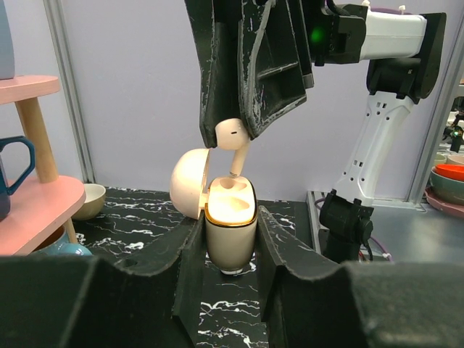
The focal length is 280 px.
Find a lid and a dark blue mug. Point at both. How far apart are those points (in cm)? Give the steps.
Lid: at (189, 175), depth ≈ 11.2 cm
Dark blue mug: at (7, 190), depth ≈ 35.9 cm
Offset in the image plane ≈ 27.3 cm
Depth offset = 35.9 - 11.2 = 24.7 cm
Straight-line distance = √(offset in the image plane² + depth offset²) = √(27.3² + 24.7²) = 36.8 cm
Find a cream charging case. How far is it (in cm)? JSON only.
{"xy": [229, 203], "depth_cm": 12.0}
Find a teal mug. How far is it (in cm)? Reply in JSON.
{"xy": [56, 246], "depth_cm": 40.4}
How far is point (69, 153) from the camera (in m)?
0.889
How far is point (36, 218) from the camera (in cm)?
36.7
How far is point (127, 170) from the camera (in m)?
0.934
